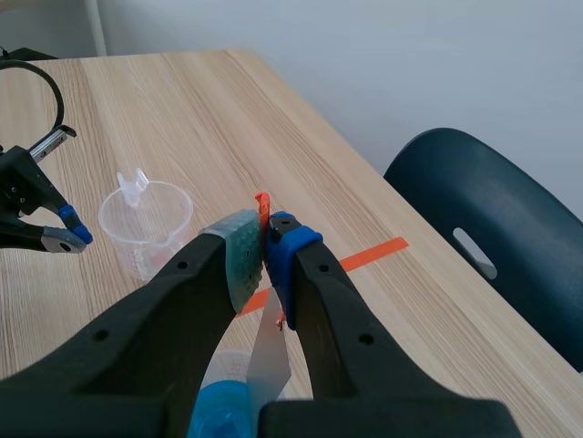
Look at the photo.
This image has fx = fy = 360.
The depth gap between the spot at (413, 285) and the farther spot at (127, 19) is 66.9 cm.
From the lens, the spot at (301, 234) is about 10.5 cm away.
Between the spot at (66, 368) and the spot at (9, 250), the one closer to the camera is the spot at (66, 368).
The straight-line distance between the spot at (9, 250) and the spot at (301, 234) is 45.3 cm.
